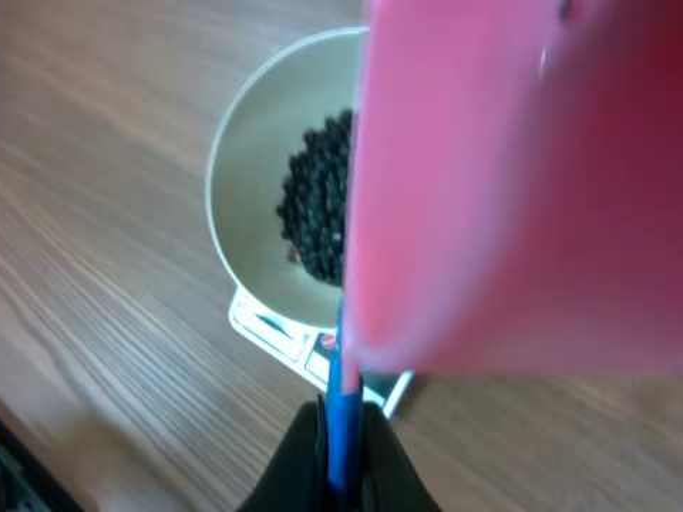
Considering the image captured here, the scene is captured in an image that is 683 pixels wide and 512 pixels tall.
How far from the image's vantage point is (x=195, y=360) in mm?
410

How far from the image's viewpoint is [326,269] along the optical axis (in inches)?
11.98

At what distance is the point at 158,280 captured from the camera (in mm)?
428

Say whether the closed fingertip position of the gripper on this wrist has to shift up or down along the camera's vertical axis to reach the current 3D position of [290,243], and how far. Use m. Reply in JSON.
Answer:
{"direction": "up", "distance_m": 0.043}

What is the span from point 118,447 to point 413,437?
0.956 ft

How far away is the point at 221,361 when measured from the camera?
0.399 meters

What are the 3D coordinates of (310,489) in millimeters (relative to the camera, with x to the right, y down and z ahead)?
(-4, 31, 61)

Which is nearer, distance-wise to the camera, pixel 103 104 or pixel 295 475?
pixel 295 475

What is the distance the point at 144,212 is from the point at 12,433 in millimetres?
296

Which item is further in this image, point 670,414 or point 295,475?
point 670,414

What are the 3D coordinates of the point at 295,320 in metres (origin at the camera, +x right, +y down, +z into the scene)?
(-0.026, 0.036, 0.258)

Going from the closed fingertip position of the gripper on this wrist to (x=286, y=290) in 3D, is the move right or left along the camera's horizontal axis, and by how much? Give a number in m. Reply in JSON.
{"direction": "left", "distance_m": 0.034}

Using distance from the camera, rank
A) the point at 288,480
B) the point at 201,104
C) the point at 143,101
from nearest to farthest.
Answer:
the point at 288,480 < the point at 201,104 < the point at 143,101

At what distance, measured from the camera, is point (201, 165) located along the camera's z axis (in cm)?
41.5

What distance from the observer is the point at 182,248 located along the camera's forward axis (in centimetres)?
41.9

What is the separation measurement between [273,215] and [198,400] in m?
0.194

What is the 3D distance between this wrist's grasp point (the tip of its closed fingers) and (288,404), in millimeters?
294

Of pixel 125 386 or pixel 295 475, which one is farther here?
pixel 125 386

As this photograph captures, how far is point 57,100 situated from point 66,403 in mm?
319

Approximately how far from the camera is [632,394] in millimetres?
285

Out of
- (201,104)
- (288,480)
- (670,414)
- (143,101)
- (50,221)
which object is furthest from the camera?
(50,221)

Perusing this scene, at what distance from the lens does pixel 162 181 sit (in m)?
0.431

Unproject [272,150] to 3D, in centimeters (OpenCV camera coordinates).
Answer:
(-4.7, -7.2, 31.3)

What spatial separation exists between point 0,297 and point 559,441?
22.57 inches

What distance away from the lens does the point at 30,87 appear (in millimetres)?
507

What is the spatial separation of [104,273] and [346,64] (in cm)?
32.5

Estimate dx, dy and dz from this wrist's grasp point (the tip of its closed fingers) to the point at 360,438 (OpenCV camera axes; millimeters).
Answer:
(3, -5, -20)
